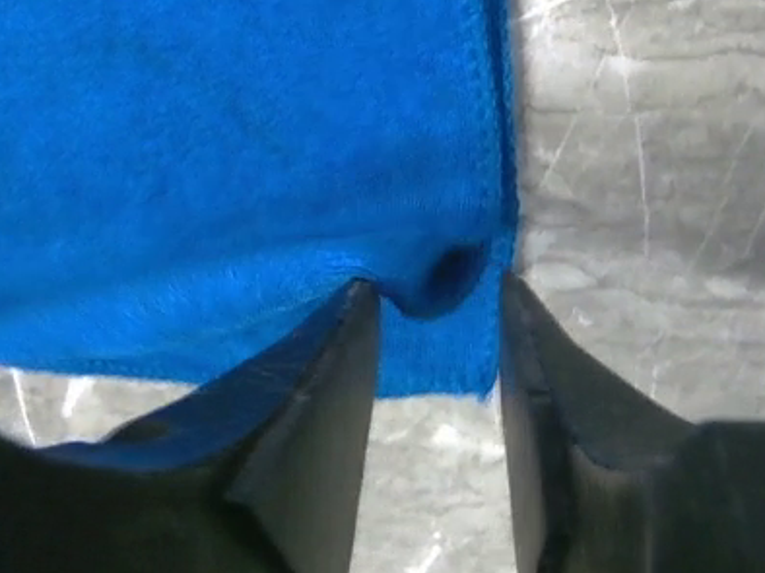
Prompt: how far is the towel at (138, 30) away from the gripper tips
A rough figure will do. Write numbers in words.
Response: four inches

